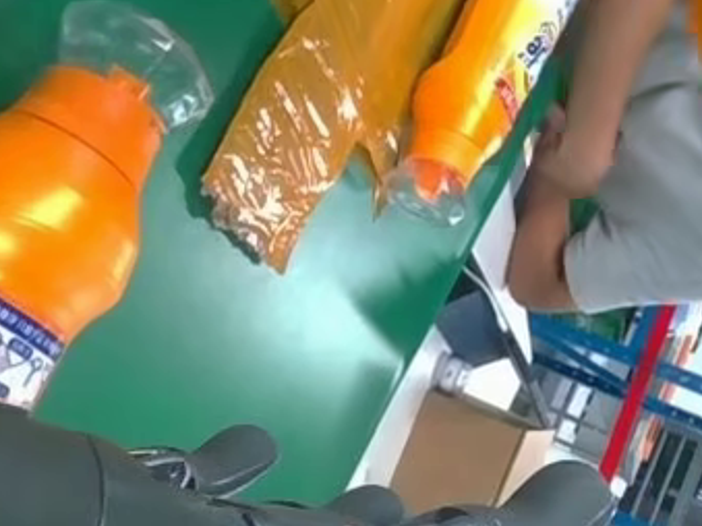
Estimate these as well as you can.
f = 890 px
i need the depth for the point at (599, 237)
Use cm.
101.1 centimeters
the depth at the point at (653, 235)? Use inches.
38.1 inches
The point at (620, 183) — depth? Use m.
0.969 meters
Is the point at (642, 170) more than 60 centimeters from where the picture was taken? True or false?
True
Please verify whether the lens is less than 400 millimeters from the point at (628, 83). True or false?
False
